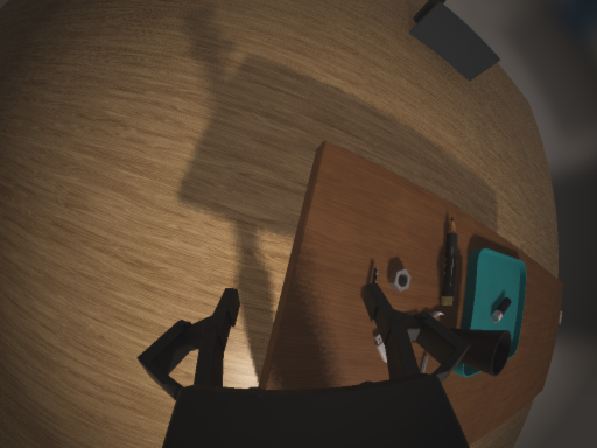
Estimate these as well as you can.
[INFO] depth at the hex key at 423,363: 28.0 cm
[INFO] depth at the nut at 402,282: 28.6 cm
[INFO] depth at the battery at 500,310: 34.1 cm
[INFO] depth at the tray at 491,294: 35.9 cm
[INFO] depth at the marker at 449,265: 30.9 cm
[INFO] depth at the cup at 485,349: 21.4 cm
